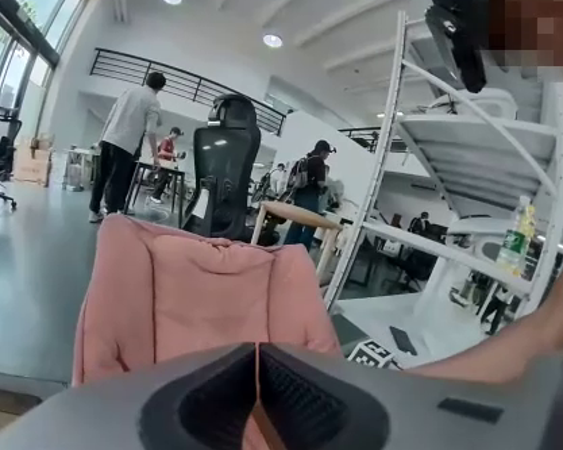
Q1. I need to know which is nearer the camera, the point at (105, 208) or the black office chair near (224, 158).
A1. the black office chair near (224, 158)

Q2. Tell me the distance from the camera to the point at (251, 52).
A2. 5.05 m

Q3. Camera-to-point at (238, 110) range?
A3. 0.95 m

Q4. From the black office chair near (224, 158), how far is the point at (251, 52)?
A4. 6.27 m

